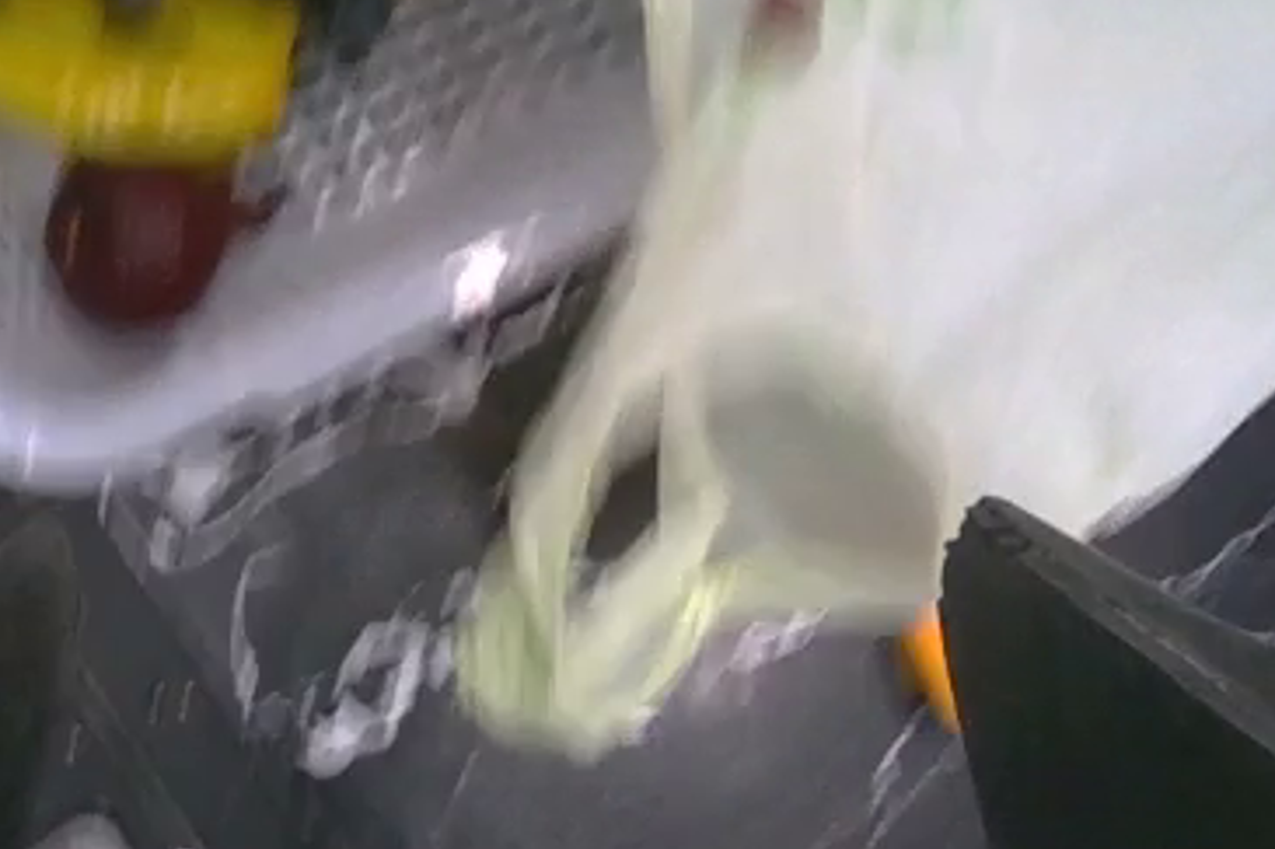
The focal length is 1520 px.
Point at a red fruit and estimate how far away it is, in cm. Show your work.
Pixel: (137, 228)
Edge pixels: (45, 241), (223, 250)
Size in the image = √((223 - 45)² + (250 - 241)²) = 178 px
Real size ≈ 4.5 cm
Distance from the camera = focal length × real size / size in the image = 1520 × 4.5 / 178 = 38.4 cm
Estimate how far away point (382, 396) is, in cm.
43.4
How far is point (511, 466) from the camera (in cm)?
43.7
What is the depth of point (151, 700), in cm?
41.5
